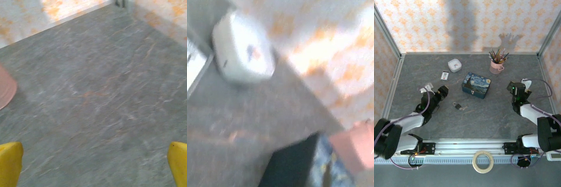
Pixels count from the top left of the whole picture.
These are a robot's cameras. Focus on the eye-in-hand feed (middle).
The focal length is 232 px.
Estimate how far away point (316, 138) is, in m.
0.287
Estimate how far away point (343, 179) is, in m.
0.302
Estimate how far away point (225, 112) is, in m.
0.291
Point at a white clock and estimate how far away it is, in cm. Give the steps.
Location: (243, 45)
Edges: (233, 11), (251, 83)
Span in pixels = √((251 − 233)² + (83 − 11)²) = 74 px
True span ≈ 9.8 cm
Depth = focal length × true span ÷ span in pixels = 232 × 9.8 ÷ 74 = 30.7 cm
